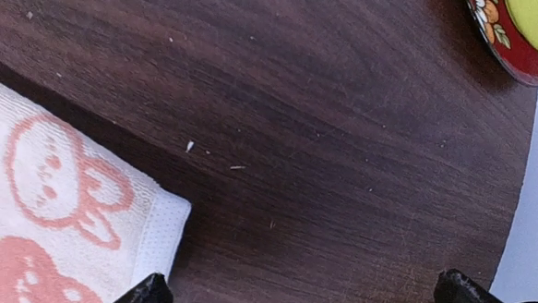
Panning which way, right or left, would bring the towel located at (89,225) through the centre of the view before it exits? Answer: left
If the towel located at (89,225) must end up exactly halfway across the photo, which way does it travel, right or left? Answer: right
